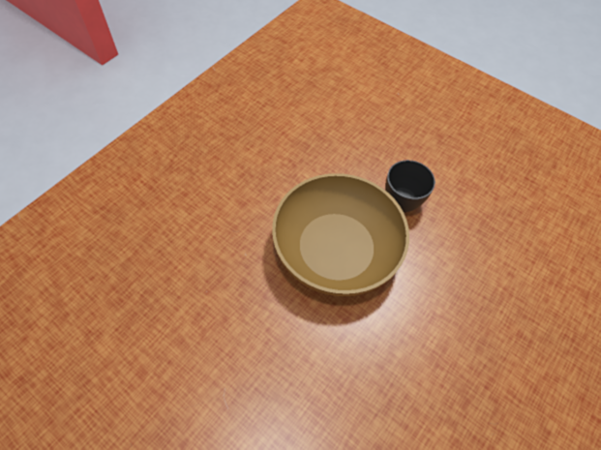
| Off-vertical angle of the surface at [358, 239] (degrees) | 90 deg |
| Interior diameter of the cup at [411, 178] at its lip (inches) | 2 inches |
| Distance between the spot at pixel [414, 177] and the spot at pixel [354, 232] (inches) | 4 inches |
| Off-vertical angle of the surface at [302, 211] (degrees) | 47 deg |
